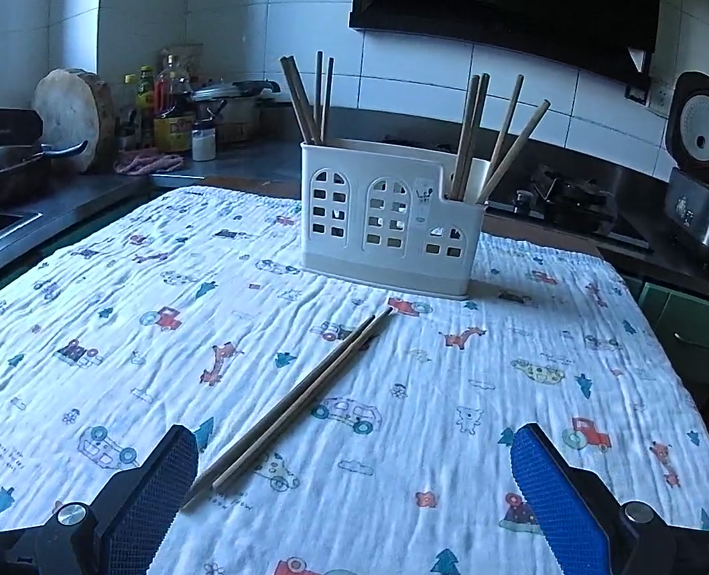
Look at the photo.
The camera is separated from the table located at (419, 530) by 20 cm.
Of point (469, 142) and the white holder located at (392, 222), the one in front from the camera's view is point (469, 142).
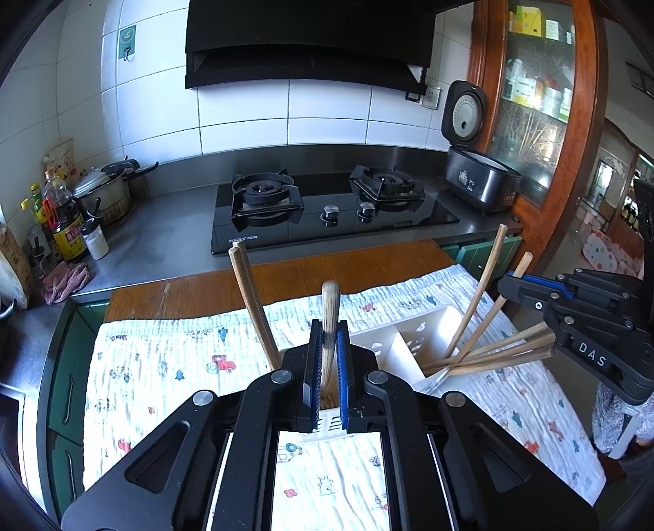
The camera is separated from the table located at (285, 278) by 48 cm.
Of point (144, 193) and the patterned cloth located at (171, 367), the one in front from the camera's view is the patterned cloth located at (171, 367).
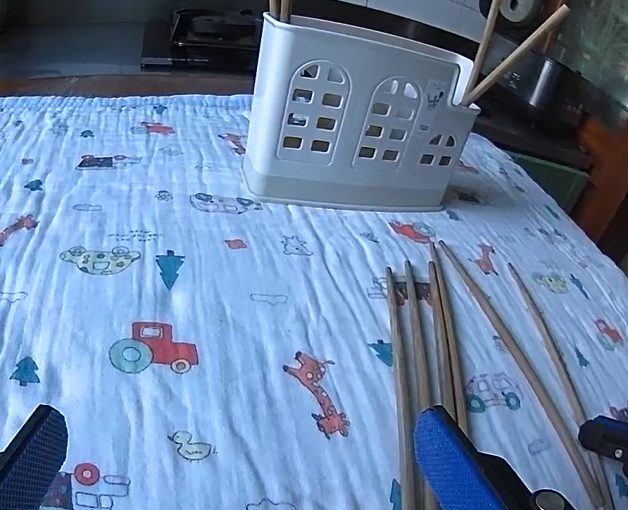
The camera is separated from the white cloth located at (96, 326) by 21 cm.
Of point (31, 405) and the white utensil holder located at (360, 118), the one in front from the camera's view is point (31, 405).
